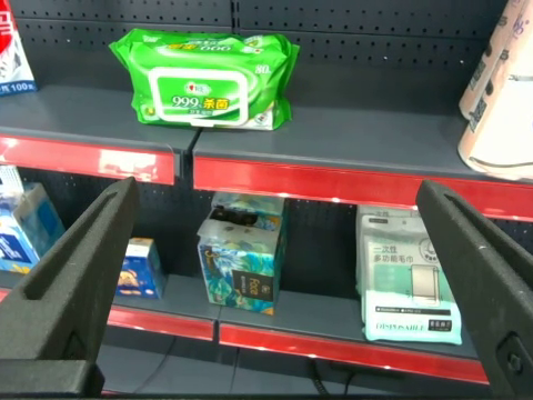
**Could a parallel gripper set to 6 cm close around the green wipes pack? Reply YES or NO.**
NO.

**what length is the green wipes pack
Measure in centimeters. Digits only.**
18.3

**What is the depth value of the green wipes pack, in centimeters? Digits only.**
41.6

